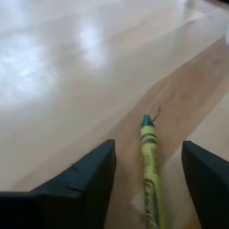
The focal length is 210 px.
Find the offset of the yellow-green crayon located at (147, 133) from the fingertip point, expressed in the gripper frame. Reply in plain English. 0 centimetres to the left, 1 centimetre up and 0 centimetres forward to reach the yellow-green crayon located at (147, 133).
